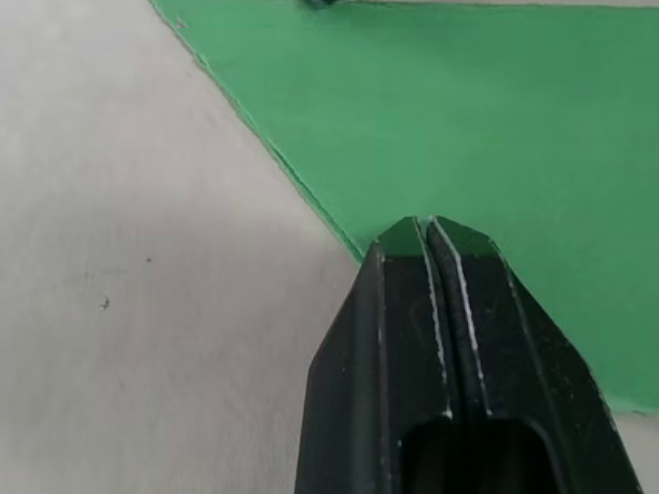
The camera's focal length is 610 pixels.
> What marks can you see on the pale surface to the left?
It has a few small dark specks.
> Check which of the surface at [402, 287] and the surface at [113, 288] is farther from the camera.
The surface at [113, 288]
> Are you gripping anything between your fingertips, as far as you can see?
Nothing that I can see.
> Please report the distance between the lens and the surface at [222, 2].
Approx. 12.7 cm
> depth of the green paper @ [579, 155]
Approx. 10.9 cm
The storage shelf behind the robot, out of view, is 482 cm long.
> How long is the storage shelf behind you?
482 cm
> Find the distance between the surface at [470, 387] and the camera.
Approx. 6.2 cm
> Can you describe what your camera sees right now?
A flat green piece with straight edges lies on a pale grey surface that has a few small dark specks. Black gripper fingers reach in from the bottom, and a small part of a dark object shows at the top edge.
